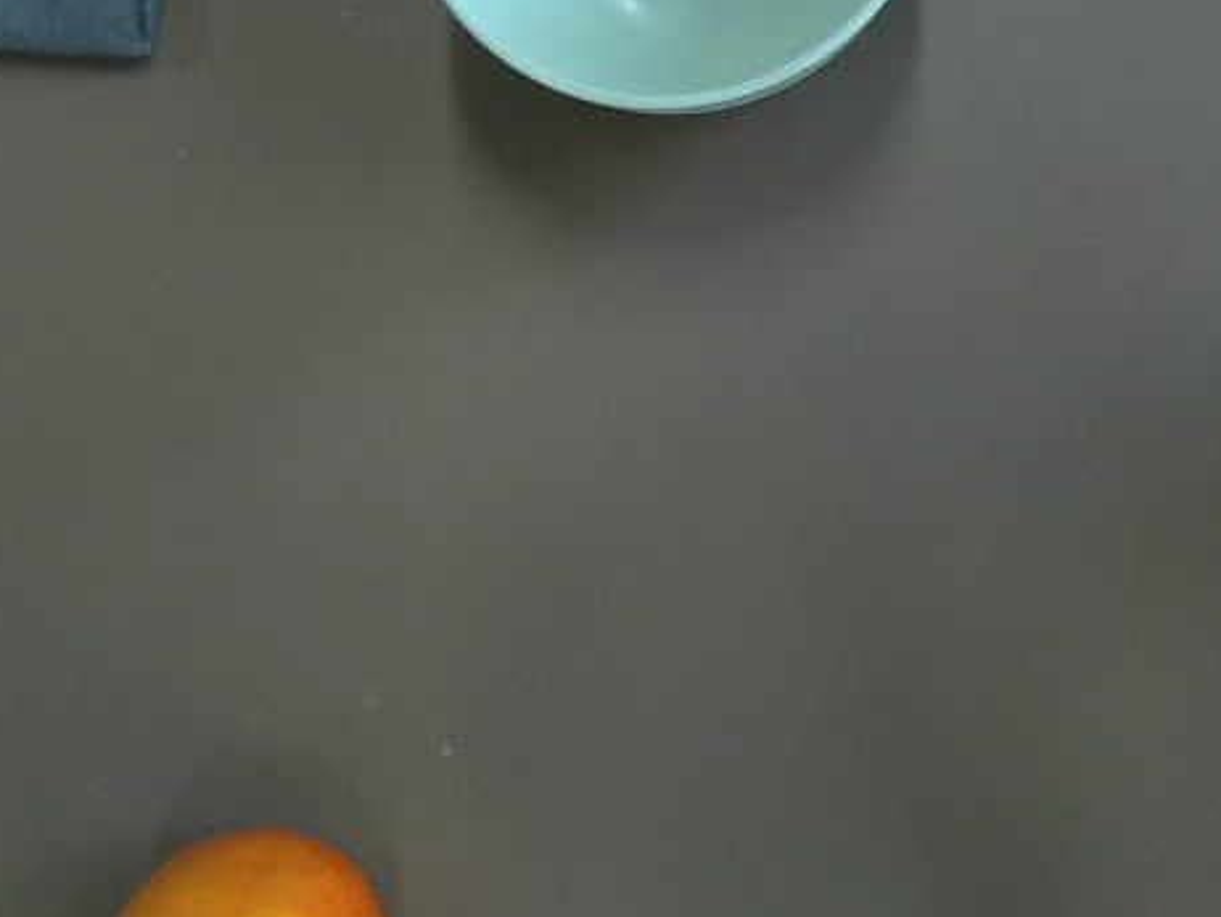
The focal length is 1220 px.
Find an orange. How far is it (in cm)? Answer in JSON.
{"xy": [244, 886], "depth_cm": 32.9}
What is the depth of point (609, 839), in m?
0.343
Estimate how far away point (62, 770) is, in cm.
36.6
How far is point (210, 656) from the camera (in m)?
0.364
